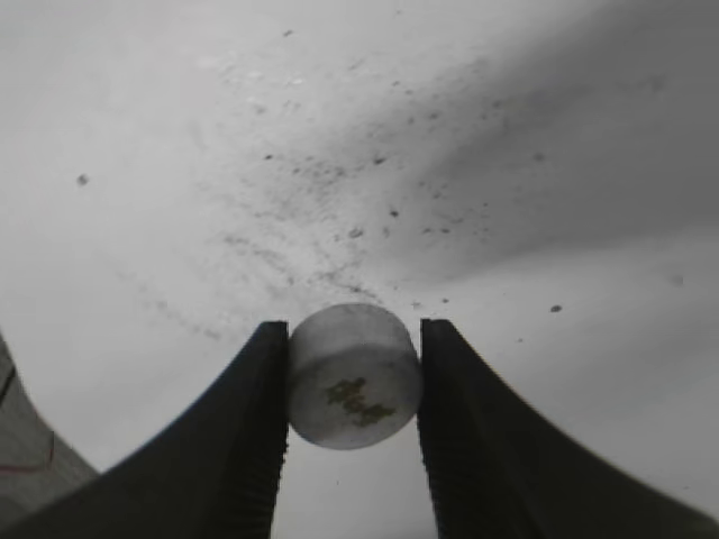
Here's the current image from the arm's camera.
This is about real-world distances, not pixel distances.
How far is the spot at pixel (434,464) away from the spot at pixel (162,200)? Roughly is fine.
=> The distance is about 10cm.
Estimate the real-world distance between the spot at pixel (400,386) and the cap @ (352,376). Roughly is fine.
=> It's about 1cm.
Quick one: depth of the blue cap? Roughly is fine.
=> There isn't a blue cap in this view.
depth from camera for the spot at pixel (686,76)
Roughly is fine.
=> The depth is 12cm.
